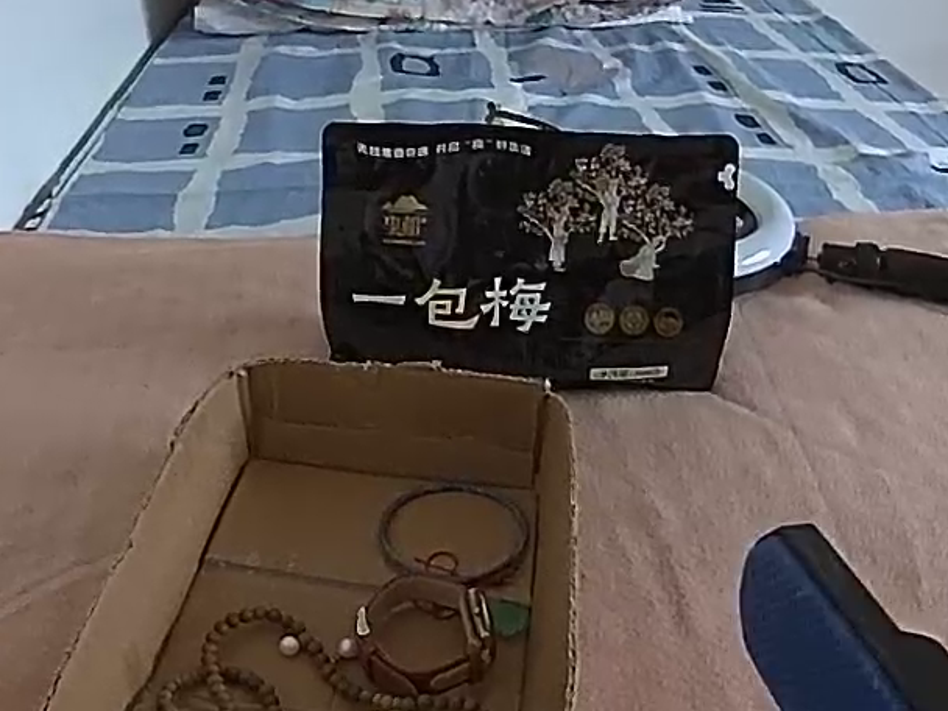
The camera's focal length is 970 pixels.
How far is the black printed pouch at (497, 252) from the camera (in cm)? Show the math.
Actual span ≈ 23.3 cm
Endpoints: (320, 243), (731, 266)
Apparent span = √((731 − 320)² + (266 − 243)²) = 412 px
Depth = focal length × actual span ÷ apparent span = 970 × 23.3 ÷ 412 = 54.9 cm
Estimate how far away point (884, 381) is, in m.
0.529
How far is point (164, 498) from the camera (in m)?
0.404
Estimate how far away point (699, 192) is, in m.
0.509
